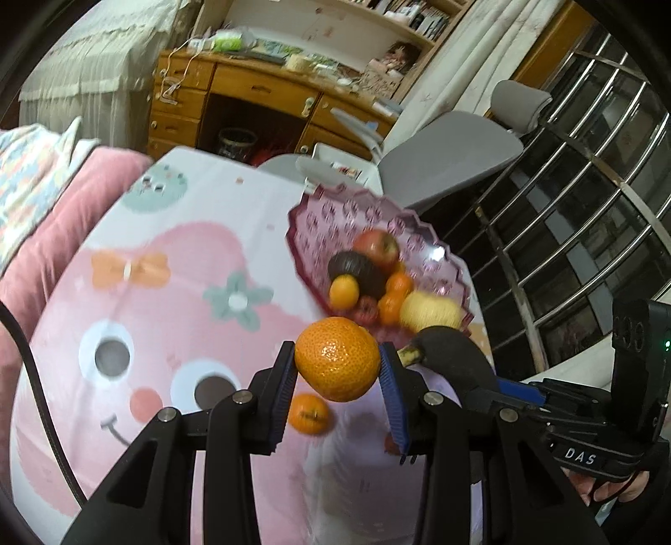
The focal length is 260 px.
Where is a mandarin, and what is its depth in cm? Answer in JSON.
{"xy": [338, 359], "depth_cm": 9.9}
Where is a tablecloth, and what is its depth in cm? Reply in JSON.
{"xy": [189, 235], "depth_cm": 28.2}
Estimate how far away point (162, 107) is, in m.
0.810
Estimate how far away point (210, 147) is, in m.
1.173
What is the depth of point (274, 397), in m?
0.076
